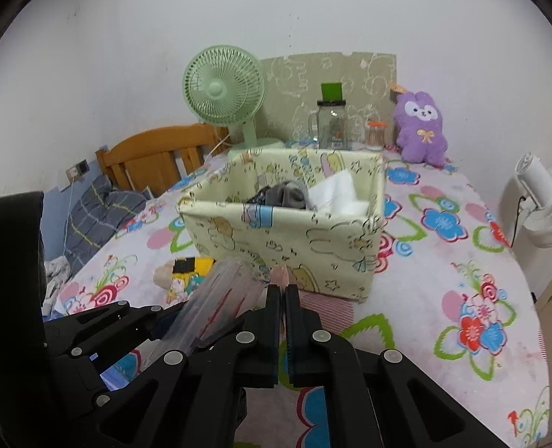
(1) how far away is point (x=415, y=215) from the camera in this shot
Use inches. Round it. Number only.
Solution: 12
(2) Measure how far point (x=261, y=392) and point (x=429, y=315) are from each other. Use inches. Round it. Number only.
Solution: 7
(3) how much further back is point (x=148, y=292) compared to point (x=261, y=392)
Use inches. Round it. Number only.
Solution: 4
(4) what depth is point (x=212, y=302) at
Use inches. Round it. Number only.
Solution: 5
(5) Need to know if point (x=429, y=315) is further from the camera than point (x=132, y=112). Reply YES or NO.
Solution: NO
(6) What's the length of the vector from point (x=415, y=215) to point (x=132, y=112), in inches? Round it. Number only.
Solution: 46
